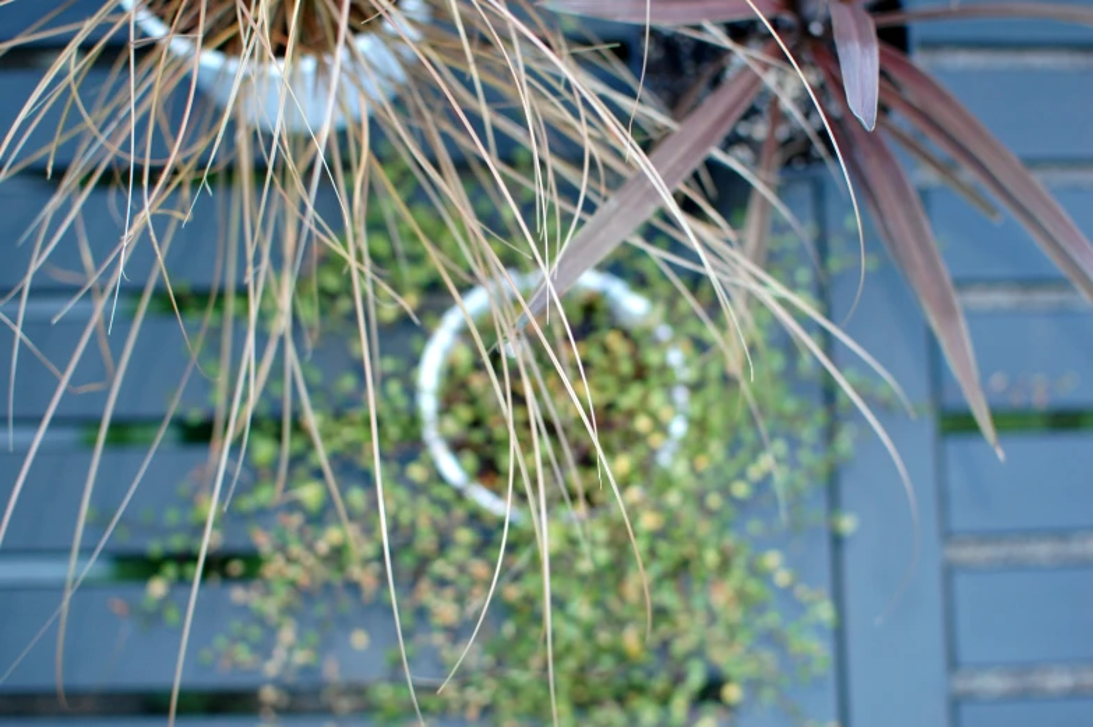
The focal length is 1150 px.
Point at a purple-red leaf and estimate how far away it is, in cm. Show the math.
Position in the image: (917, 256)
Edges: (828, 69), (995, 445)
Apparent size = sqrt((995 - 828)^2 + (445 - 69)^2) = 411 px
Physical size: about 19.8 cm
Distance = focal length * physical size / apparent size = 1150 * 19.8 / 411 = 55.4 cm
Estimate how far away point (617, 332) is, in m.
0.72
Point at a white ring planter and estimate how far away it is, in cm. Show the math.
Position in the image: (479, 307)
Edges: (418, 410), (669, 330)
Apparent size = sqrt((669 - 418)^2 + (410 - 330)^2) = 263 px
Physical size: about 15.8 cm
Distance = focal length * physical size / apparent size = 1150 * 15.8 / 263 = 69.1 cm
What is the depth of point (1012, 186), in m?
0.53
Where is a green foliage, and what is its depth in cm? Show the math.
Position in the image: (591, 558)
Edges: (150, 581), (848, 519)
Apparent size = sqrt((848 - 150)^2 + (581 - 519)^2) = 701 px
Physical size: about 43.7 cm
Distance = focal length * physical size / apparent size = 1150 * 43.7 / 701 = 71.7 cm
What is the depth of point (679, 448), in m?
0.72
